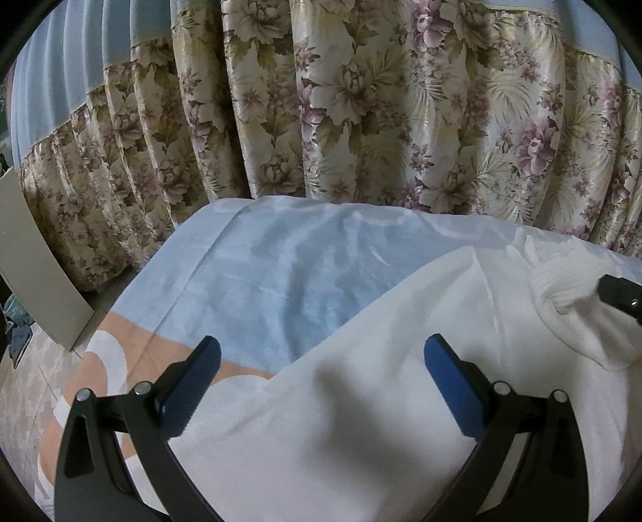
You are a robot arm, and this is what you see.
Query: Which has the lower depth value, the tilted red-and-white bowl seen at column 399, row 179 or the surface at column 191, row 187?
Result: No tilted red-and-white bowl in this image.
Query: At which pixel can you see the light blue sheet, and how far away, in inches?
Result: column 281, row 281, 9 inches
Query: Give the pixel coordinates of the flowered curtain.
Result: column 361, row 100
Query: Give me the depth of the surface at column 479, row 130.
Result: Approx. 16 inches.
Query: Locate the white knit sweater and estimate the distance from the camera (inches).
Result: column 361, row 402, 5 inches
